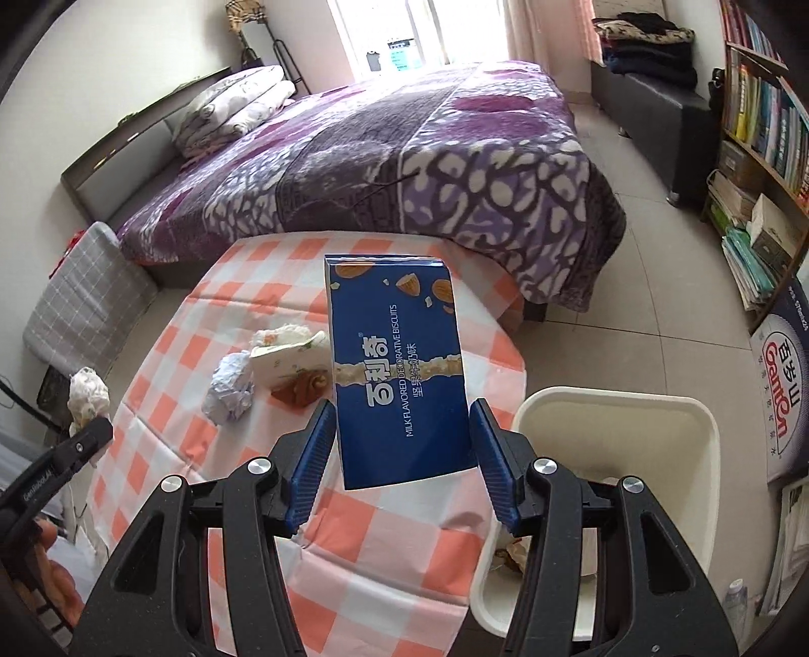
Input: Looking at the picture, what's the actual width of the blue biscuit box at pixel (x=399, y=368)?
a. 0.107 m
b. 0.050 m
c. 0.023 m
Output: b
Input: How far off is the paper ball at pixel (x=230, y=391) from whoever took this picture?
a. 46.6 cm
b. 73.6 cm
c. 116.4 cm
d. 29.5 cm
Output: d
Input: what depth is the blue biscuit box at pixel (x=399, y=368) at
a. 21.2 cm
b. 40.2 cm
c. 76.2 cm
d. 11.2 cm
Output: d
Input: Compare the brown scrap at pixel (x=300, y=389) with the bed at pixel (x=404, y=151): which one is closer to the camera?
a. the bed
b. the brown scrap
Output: b
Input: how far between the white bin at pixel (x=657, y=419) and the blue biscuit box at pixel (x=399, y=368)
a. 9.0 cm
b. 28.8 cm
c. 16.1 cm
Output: b
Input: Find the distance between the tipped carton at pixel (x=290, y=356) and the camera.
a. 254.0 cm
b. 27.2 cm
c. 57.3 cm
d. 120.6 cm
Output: b
